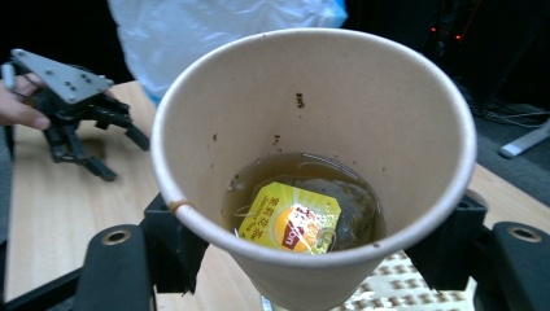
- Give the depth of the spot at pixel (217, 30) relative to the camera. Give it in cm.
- 22.9 centimeters.
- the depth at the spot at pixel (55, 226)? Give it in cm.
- 33.0 centimeters.
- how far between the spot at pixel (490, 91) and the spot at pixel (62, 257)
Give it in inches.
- 74.9 inches.
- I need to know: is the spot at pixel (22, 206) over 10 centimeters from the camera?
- Yes.
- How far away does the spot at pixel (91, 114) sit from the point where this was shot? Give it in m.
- 0.383 meters.
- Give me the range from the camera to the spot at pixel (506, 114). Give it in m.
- 1.730 meters.
